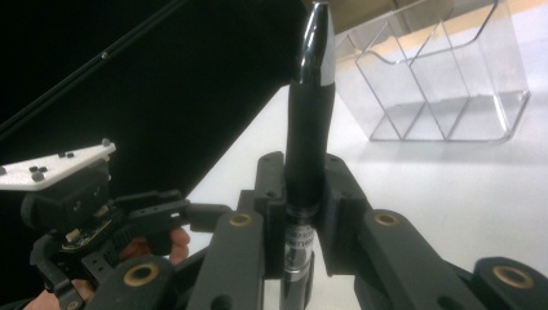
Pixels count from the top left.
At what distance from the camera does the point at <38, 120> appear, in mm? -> 1002
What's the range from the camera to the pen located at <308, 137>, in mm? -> 78
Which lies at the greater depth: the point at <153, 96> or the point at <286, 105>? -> point at <153, 96>
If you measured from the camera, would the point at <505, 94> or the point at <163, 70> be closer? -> point at <505, 94>
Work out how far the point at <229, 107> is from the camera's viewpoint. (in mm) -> 1392
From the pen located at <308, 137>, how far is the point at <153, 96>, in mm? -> 1264
